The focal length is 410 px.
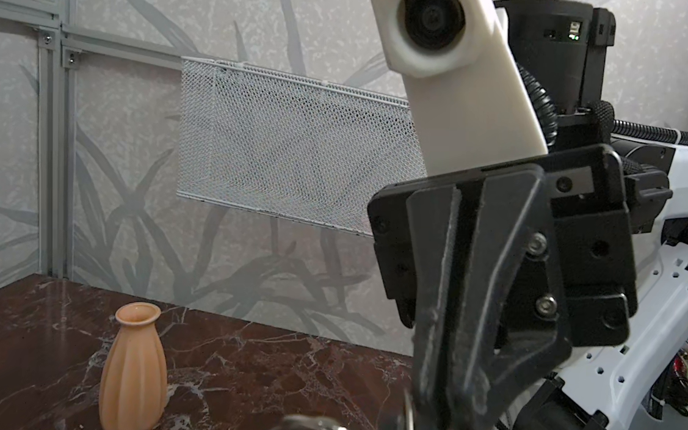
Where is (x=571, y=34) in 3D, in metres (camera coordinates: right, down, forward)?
(0.114, -0.085, 0.188)

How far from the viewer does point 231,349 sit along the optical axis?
2.086 ft

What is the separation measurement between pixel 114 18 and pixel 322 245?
464 millimetres

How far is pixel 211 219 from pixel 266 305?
16.8 centimetres

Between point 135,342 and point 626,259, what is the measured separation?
17.64 inches

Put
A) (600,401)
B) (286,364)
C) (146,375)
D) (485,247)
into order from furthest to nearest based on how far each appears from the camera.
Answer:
(286,364) → (146,375) → (600,401) → (485,247)

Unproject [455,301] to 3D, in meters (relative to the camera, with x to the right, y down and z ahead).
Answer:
(0.033, 0.023, 0.116)

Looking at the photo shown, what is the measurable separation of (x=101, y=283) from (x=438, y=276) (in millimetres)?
835

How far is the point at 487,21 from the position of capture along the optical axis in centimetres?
12.3

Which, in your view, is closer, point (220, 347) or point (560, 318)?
point (560, 318)

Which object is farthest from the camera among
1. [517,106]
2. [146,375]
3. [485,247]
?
[146,375]

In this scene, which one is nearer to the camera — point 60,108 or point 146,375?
point 146,375

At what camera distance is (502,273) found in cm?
11.0

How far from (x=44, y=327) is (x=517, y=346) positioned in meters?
0.69

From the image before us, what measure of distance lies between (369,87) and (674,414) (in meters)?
0.70

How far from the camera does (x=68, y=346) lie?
0.60 m

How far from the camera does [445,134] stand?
159mm

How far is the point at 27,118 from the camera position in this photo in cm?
71.5

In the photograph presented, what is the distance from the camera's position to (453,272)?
4.87 inches

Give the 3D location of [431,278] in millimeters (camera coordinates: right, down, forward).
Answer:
(26, 17, 119)

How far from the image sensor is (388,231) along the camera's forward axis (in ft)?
0.56

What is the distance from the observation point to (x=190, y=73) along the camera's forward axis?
60.3 cm

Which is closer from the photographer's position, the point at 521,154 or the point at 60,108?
the point at 521,154
